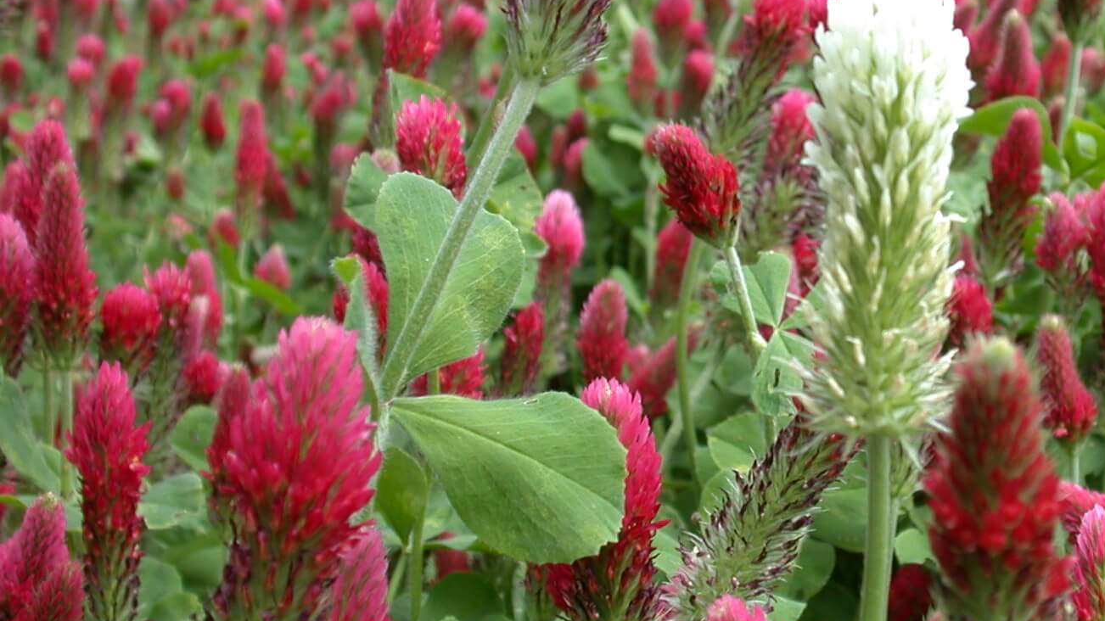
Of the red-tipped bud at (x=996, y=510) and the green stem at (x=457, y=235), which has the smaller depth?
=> The red-tipped bud
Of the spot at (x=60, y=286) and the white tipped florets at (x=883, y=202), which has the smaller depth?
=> The white tipped florets at (x=883, y=202)
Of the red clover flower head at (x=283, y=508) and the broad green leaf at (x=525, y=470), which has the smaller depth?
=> The red clover flower head
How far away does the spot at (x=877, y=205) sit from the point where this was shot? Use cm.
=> About 25.4 cm
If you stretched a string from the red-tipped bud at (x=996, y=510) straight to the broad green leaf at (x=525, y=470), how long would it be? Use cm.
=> About 8.4 cm
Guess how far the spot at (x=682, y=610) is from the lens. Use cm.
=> About 31.0 cm
